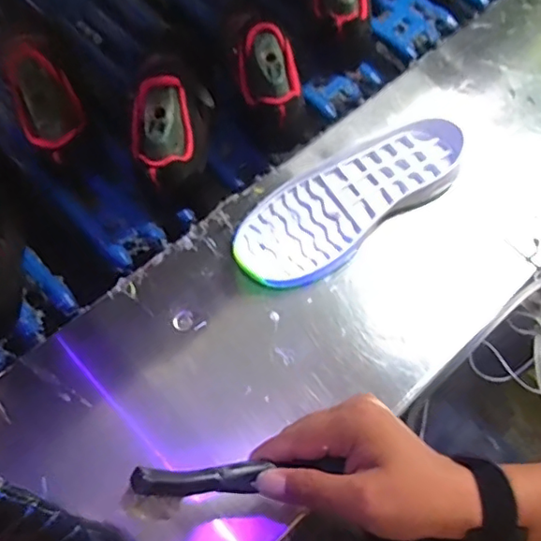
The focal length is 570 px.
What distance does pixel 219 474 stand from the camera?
0.33 meters

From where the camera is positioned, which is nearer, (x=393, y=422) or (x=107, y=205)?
(x=393, y=422)

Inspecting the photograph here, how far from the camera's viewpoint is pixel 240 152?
1.997 ft

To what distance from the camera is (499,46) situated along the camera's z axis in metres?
0.65

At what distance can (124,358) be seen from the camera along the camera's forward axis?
46.2 cm

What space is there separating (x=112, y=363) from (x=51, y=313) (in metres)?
0.10

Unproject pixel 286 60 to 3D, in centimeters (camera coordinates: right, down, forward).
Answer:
(1.6, -20.0, 57.2)

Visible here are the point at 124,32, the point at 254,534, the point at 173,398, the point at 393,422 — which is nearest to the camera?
the point at 393,422

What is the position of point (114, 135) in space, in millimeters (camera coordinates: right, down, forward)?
(-165, -141, 627)

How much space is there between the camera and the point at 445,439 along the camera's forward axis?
564 mm

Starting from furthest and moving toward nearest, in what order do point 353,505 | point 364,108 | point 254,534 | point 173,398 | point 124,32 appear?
point 124,32
point 364,108
point 173,398
point 254,534
point 353,505

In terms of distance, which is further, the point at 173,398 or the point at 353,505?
the point at 173,398

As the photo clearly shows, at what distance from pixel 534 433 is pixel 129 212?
3.166ft

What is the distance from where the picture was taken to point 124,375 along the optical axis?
454mm

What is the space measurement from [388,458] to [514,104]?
449mm

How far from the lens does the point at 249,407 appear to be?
0.45 m

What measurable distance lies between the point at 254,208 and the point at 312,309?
110 millimetres

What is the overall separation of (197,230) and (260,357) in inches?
5.22

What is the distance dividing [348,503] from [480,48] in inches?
20.80

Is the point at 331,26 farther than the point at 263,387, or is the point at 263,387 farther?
the point at 331,26

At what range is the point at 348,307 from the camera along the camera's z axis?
491mm

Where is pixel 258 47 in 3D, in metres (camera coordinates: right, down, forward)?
(-0.011, -0.207, 0.558)

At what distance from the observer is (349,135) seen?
571 mm
